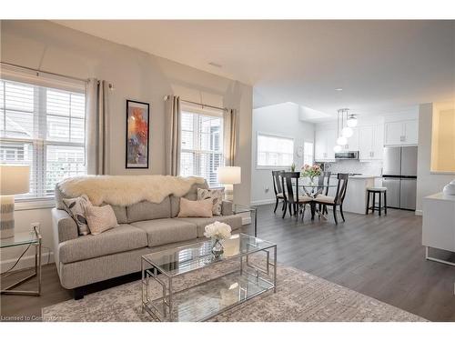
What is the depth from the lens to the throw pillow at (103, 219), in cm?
255.7
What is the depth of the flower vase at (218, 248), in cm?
231.6
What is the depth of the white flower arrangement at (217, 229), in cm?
226.4
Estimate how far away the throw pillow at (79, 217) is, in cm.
251.8
